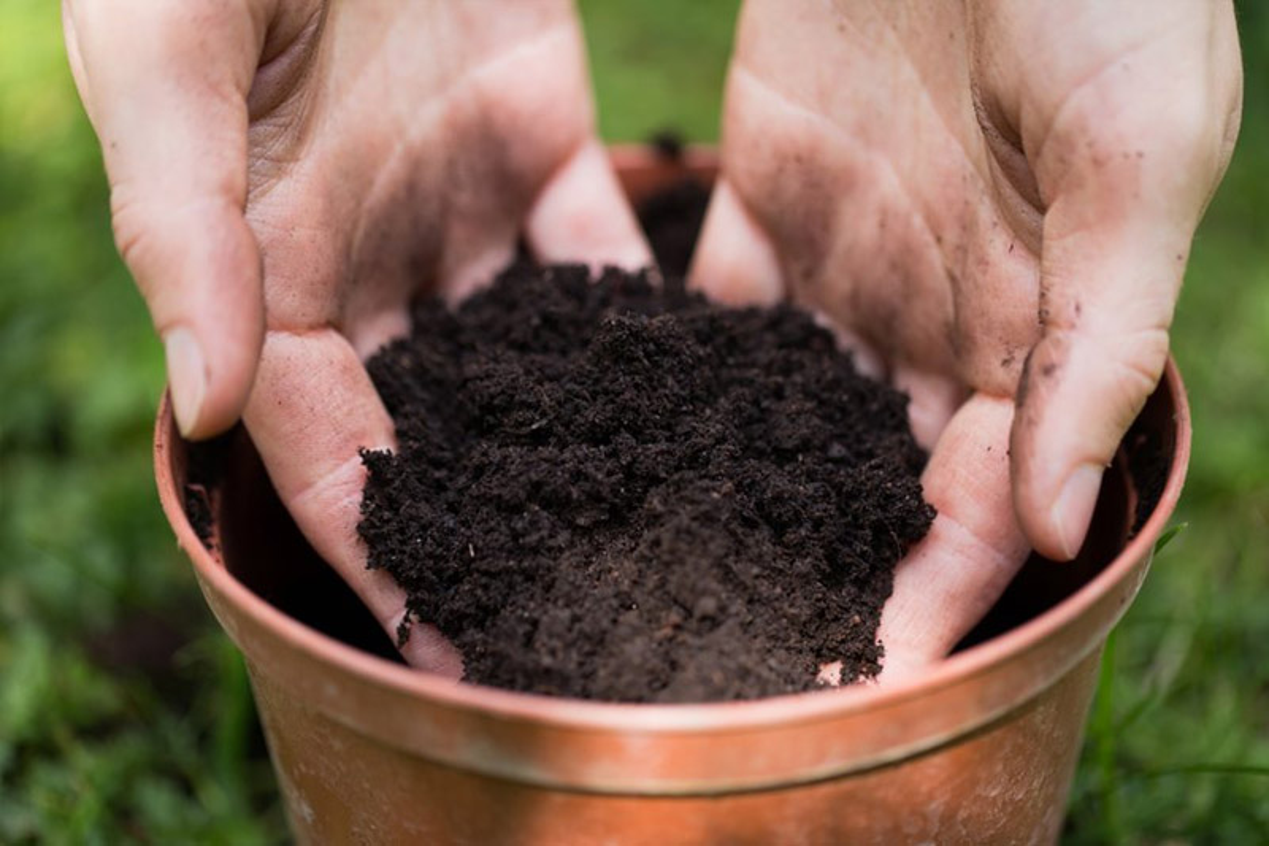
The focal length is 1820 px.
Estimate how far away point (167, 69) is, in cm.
38.3
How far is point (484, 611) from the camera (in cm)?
41.2
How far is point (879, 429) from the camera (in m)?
0.48
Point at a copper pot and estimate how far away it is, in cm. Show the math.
Pixel: (670, 753)
Opposite edges: (257, 697), (1090, 697)
Span in the image = 1090 - 257 = 833 px
Actual span ≈ 16.8 cm
Depth = focal length × actual span / span in the image = 1820 × 16.8 / 833 = 36.7 cm
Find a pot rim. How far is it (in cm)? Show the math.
Pixel: (662, 715)
Opposite edges: (241, 611), (1130, 572)
Span in the image = √((1130 - 241)² + (611 - 572)²) = 890 px
Actual span ≈ 17.2 cm
Depth = focal length × actual span / span in the image = 1820 × 17.2 / 890 = 35.2 cm
